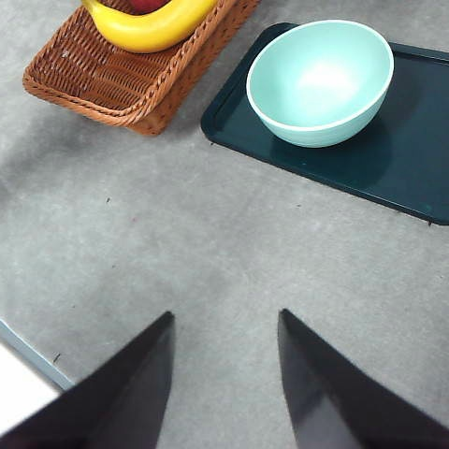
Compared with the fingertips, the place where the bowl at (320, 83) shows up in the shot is higher.
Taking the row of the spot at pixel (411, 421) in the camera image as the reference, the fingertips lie above it.
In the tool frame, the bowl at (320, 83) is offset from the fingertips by 0.091 metres to the right, 0.050 metres up and 0.319 metres forward.
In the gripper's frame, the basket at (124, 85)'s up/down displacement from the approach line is 0.043 metres up.
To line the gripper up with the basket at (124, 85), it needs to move 0.118 metres to the left.
